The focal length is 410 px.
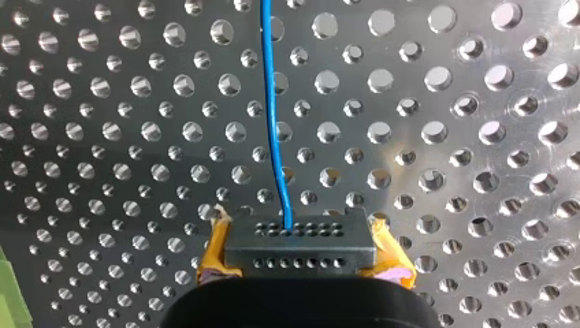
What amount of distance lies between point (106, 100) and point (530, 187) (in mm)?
179

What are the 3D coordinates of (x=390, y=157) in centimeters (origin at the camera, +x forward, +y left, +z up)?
(16.5, -3.9, 0.7)

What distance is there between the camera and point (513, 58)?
0.14m

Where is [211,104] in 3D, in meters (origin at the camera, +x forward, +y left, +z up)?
(0.173, 0.034, 0.030)

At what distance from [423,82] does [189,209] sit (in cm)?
11.9

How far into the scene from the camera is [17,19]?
0.18 metres

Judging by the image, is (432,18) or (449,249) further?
(449,249)

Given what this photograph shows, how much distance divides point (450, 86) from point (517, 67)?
0.072 ft

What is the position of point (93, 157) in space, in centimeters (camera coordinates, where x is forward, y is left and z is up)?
(19.8, 9.5, 0.8)

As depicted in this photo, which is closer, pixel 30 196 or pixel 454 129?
pixel 454 129

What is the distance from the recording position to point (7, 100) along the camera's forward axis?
195 millimetres

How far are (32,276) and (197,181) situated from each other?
5.32 inches

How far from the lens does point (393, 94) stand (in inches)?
6.08

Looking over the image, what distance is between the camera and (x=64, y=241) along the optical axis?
0.23m

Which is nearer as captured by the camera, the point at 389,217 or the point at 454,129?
the point at 454,129

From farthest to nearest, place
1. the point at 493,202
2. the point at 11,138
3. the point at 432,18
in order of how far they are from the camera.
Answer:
the point at 11,138 > the point at 493,202 > the point at 432,18

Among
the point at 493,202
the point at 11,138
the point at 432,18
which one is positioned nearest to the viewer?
the point at 432,18

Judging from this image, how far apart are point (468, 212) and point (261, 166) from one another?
0.287 ft

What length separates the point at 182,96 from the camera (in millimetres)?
174

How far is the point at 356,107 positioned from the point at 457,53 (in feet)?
0.13

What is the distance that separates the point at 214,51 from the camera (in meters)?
0.16

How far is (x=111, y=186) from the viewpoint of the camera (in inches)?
8.12

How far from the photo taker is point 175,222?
0.666 ft
